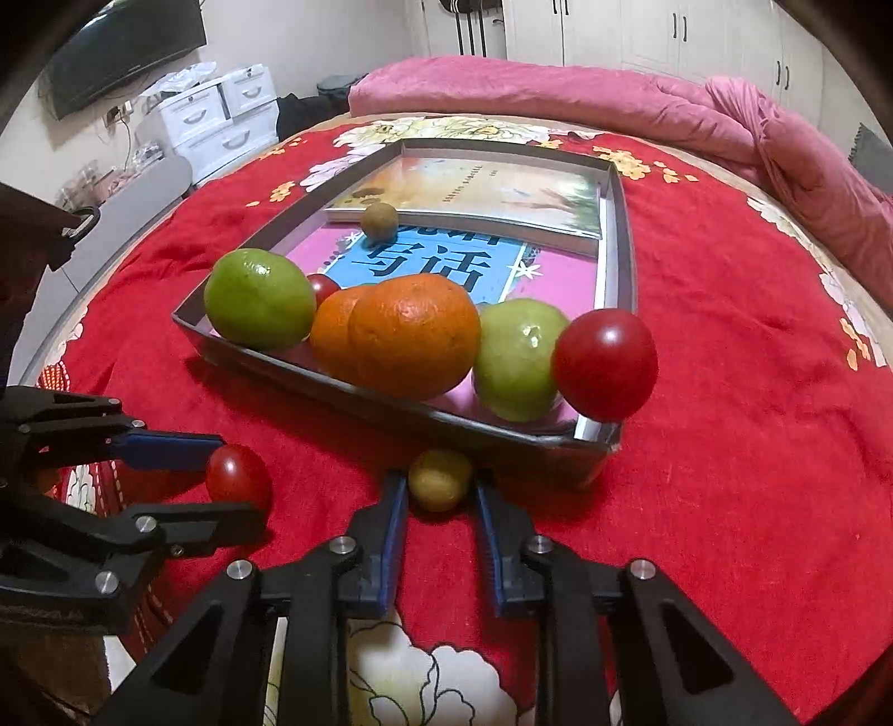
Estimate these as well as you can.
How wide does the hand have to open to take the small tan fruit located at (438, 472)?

Approximately 2.0 centimeters

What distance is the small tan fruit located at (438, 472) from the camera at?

Approximately 11.0 centimeters

